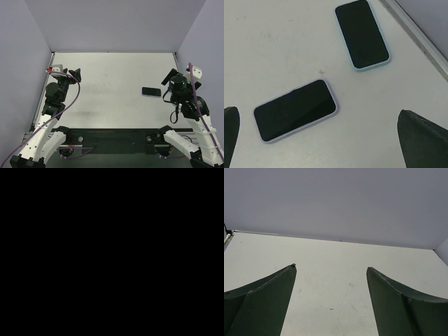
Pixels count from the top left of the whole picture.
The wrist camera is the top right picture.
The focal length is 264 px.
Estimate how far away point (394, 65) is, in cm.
49.5
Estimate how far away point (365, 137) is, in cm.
45.6
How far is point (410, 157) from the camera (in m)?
0.128
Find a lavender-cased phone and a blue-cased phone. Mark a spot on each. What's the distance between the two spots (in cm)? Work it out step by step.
Lavender-cased phone: at (296, 110), depth ≈ 48.4 cm
Blue-cased phone: at (361, 34), depth ≈ 51.3 cm
Difference in the image plane ≈ 19.2 cm
Depth difference = 51.3 - 48.4 = 2.9 cm
Distance = sqrt(difference in the image plane^2 + depth difference^2) = sqrt(19.2^2 + 2.9^2) = 19.4 cm
